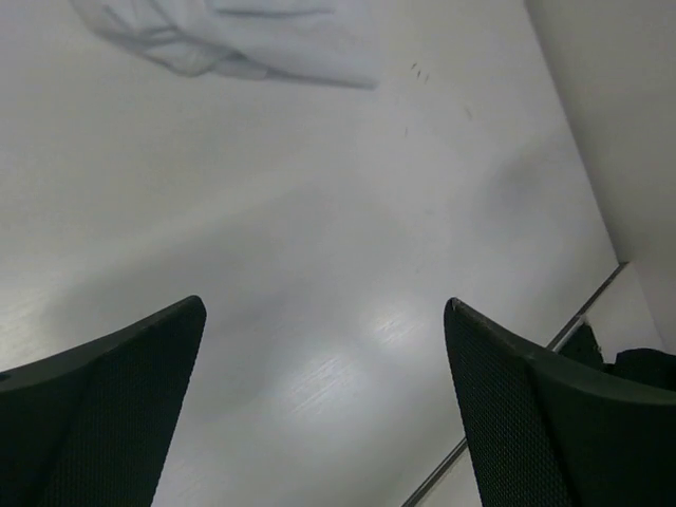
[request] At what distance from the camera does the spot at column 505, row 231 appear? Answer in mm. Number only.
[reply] 550
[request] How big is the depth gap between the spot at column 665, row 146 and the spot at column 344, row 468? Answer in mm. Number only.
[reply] 216
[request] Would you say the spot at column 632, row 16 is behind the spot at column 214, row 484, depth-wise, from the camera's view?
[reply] yes
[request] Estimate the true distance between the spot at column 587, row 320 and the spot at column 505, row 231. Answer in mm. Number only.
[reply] 214
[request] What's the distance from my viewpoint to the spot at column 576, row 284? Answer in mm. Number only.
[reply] 627
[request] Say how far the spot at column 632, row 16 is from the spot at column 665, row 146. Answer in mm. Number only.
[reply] 188
